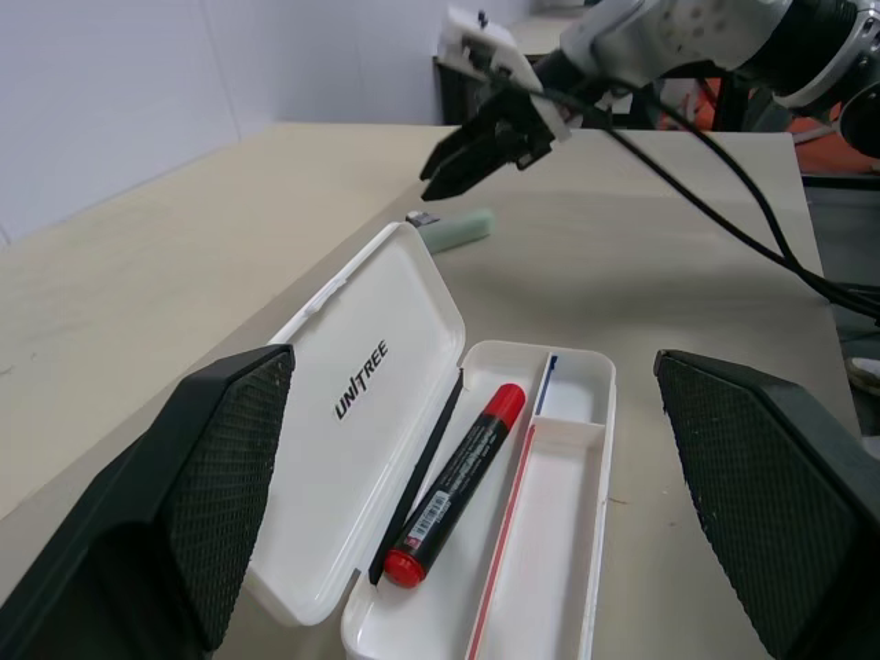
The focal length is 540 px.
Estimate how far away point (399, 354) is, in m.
0.273
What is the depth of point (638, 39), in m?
0.318
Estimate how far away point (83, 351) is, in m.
0.385
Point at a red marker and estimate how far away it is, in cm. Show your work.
Pixel: (426, 532)
Edge pixels: (440, 475), (472, 494)
Span in the image = sqrt((472 - 440)^2 + (494 - 475)^2) = 37 px
Real span ≈ 1.6 cm
Depth = focal length * real span / span in the image = 540 * 1.6 / 37 = 23.4 cm
